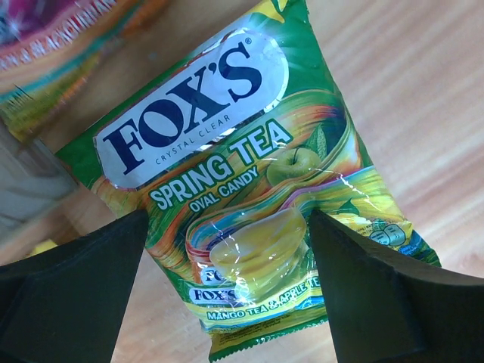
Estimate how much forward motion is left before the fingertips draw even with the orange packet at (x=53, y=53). 3.3 centimeters
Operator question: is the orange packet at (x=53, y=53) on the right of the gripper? no
